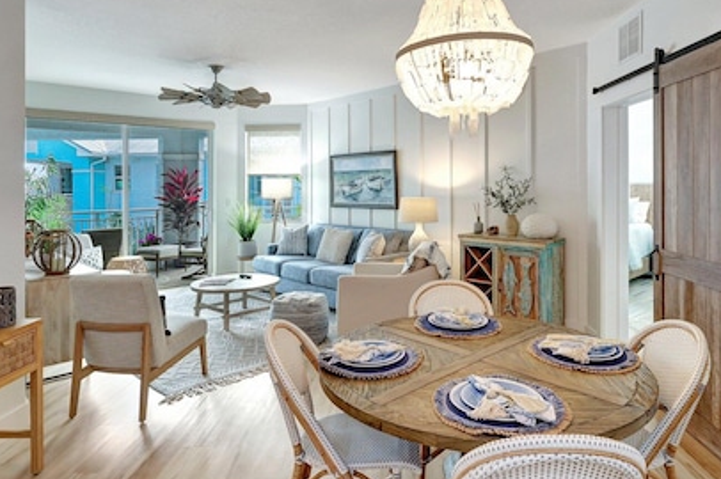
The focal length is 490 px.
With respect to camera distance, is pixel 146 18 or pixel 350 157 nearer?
pixel 146 18

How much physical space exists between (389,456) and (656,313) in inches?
85.3

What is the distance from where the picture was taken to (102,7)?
131 inches

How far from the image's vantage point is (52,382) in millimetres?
3754

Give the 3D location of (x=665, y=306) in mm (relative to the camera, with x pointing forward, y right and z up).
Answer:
(2930, 1829, -389)

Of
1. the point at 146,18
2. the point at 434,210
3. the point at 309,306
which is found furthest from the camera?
the point at 434,210

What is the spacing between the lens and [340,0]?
3.17m

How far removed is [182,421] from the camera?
3.13 meters

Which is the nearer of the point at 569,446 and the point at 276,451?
the point at 569,446

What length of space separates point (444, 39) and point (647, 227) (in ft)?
18.9

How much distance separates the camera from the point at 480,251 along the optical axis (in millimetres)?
4743

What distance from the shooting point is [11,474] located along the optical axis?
8.59ft

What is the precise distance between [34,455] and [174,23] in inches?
114

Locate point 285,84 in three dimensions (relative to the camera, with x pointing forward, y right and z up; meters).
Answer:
(5.91, -0.91, 1.91)

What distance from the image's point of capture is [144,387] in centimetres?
308

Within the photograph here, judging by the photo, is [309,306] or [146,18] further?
[309,306]

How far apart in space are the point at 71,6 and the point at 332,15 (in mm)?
1759

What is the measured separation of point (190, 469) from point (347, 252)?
3.64 m

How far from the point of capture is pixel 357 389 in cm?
162

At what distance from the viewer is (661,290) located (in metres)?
2.96

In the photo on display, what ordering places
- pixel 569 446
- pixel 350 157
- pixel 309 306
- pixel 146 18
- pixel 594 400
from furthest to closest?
1. pixel 350 157
2. pixel 309 306
3. pixel 146 18
4. pixel 594 400
5. pixel 569 446

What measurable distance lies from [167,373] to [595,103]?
3992mm

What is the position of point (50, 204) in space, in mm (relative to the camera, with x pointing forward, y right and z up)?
(5587, -3394, 409)
